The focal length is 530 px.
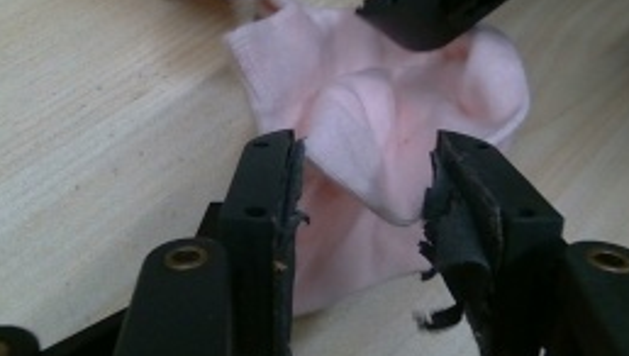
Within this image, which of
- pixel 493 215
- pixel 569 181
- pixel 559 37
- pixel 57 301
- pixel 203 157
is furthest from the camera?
pixel 559 37

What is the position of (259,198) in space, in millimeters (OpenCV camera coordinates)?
(-8, 3, 76)

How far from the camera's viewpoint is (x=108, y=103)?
139mm

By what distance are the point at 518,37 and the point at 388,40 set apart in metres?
0.07

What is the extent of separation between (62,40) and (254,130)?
5.9cm

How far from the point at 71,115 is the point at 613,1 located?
0.20 m

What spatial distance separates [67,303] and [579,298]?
104 millimetres

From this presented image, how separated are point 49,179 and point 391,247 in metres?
0.09

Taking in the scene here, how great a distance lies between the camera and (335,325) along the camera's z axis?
13.0cm

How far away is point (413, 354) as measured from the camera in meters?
0.13

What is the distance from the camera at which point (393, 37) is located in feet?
0.46

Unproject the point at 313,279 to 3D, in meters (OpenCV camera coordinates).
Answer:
(0.000, 0.023, 0.122)

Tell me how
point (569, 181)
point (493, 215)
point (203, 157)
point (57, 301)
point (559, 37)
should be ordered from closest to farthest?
point (493, 215) < point (57, 301) < point (203, 157) < point (569, 181) < point (559, 37)

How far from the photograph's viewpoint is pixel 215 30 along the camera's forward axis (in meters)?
0.15

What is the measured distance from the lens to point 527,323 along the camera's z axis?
0.07 m

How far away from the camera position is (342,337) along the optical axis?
0.425ft

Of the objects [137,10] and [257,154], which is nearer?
[257,154]

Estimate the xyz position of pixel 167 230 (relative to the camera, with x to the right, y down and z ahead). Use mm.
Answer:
(-36, 13, 130)

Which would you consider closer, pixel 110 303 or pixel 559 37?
pixel 110 303

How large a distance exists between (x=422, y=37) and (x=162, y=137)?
0.242 ft

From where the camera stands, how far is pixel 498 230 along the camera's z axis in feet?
0.24

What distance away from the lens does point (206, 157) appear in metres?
0.14

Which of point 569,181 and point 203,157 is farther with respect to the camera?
point 569,181
